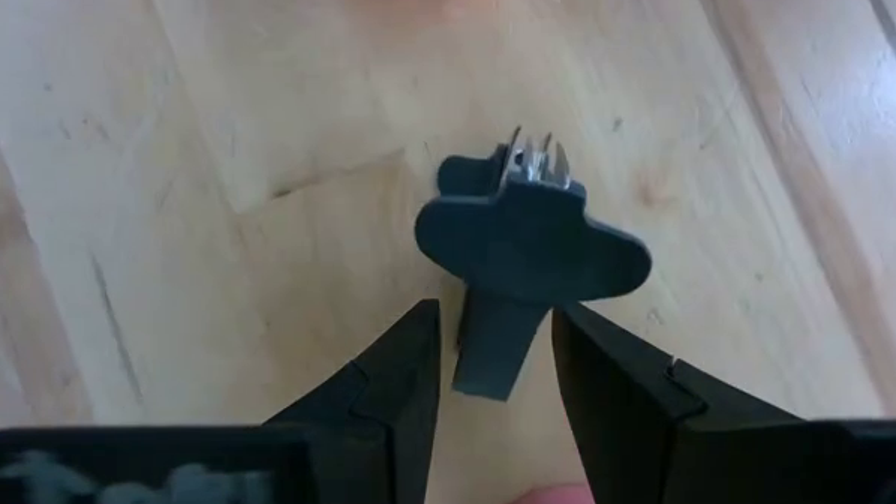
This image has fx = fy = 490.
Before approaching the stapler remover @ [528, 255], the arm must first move 0.1 centimeters to the right and 2.4 centimeters up.
